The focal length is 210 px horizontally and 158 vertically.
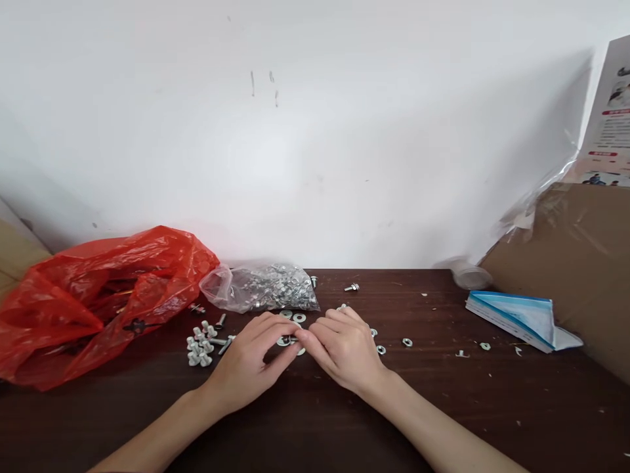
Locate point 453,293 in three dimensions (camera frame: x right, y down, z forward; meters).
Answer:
(0.287, 0.158, 0.448)

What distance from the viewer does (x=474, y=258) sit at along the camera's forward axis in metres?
0.531

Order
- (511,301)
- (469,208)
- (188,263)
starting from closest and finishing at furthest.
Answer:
(188,263)
(511,301)
(469,208)

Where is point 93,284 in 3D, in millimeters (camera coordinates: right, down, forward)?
(-352, 102, 324)

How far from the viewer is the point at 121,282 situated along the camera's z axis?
0.407 metres

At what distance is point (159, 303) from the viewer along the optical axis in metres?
0.284

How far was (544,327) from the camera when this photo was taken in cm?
33.4

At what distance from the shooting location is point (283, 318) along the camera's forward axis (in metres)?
0.248

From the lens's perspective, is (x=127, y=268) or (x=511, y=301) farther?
(x=127, y=268)

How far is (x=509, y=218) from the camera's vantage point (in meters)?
0.453

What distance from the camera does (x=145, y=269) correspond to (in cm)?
44.1

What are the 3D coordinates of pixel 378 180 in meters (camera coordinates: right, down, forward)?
(0.108, -0.127, 0.368)

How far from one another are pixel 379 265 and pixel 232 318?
1.106ft

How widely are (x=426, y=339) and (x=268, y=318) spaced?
0.258 metres

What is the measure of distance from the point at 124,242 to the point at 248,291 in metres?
0.225

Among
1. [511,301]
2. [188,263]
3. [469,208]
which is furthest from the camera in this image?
[469,208]

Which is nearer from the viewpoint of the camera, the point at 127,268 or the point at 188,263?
the point at 188,263

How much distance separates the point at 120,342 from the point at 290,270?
0.264 m

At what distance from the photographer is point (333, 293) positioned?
16.27 inches

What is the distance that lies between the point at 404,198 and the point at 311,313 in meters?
0.321

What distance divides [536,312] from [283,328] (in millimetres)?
393

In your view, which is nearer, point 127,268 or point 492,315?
point 492,315

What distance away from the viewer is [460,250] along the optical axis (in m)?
0.506
